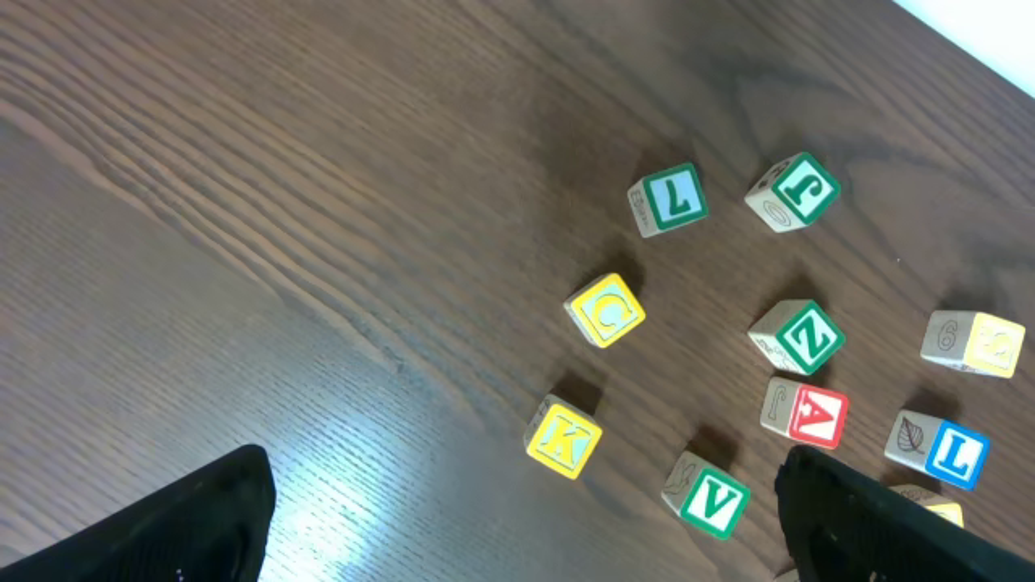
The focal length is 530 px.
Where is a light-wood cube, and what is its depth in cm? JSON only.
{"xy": [796, 191], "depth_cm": 28.5}
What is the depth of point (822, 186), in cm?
28.5
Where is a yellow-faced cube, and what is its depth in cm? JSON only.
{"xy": [605, 309], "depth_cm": 27.5}
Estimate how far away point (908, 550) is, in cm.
6.6
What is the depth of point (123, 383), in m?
0.286
